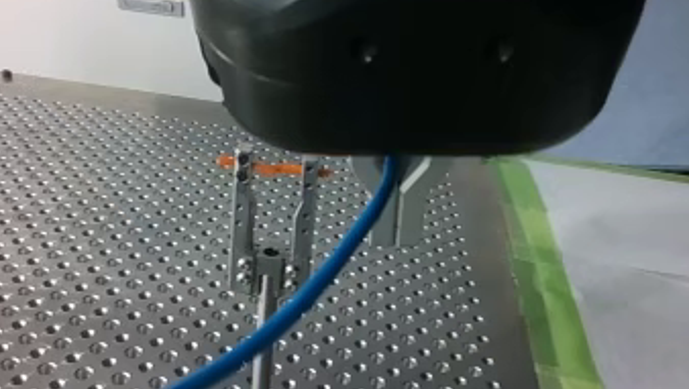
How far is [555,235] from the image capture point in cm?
53.8

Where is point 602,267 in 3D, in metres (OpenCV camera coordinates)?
(0.212, 0.060, 0.508)

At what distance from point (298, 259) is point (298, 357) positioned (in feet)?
0.477

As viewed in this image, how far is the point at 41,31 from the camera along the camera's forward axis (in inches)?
44.67

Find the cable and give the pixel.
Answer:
[316,284]

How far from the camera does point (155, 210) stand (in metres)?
0.488

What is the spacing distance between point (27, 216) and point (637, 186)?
58.6 centimetres

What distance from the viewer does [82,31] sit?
113.3 centimetres

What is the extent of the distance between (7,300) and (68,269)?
0.041 m

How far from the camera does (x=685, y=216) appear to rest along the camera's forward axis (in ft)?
2.035

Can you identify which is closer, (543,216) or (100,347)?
(100,347)

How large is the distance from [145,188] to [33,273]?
0.130 m

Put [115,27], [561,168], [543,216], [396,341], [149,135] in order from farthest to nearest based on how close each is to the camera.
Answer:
[115,27] → [561,168] → [149,135] → [543,216] → [396,341]

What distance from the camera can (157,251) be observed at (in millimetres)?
445

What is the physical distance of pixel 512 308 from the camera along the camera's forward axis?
1.428ft

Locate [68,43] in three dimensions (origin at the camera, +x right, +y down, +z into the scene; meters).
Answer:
(-0.506, -0.276, 1.146)

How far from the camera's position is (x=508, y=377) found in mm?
374

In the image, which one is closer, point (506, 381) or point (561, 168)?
point (506, 381)
